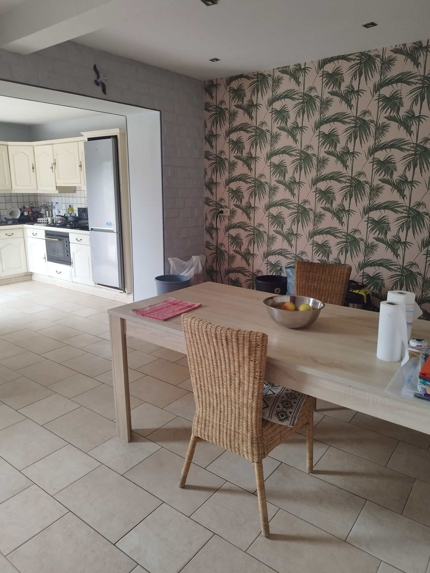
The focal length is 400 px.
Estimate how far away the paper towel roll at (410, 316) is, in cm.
173.1
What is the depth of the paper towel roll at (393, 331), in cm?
156.8
